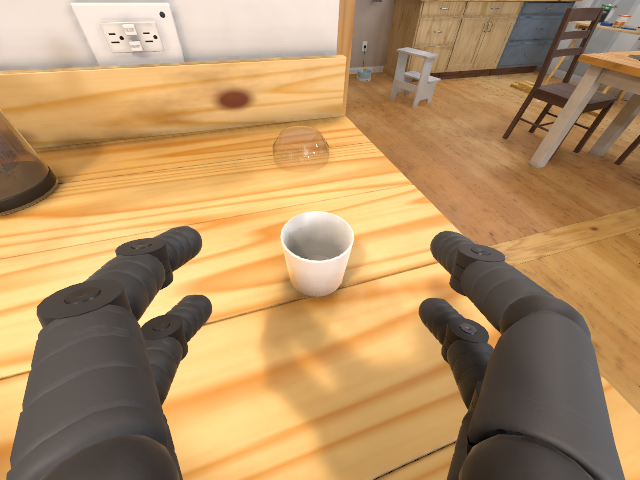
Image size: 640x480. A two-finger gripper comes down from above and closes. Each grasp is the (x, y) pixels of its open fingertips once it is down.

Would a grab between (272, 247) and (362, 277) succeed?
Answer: Yes

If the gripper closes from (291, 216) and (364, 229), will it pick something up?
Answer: No

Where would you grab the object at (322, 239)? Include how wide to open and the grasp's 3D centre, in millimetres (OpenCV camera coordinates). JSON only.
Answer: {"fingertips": [[270, 257], [362, 260]], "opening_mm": 82, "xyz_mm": [-3, 17, 243]}

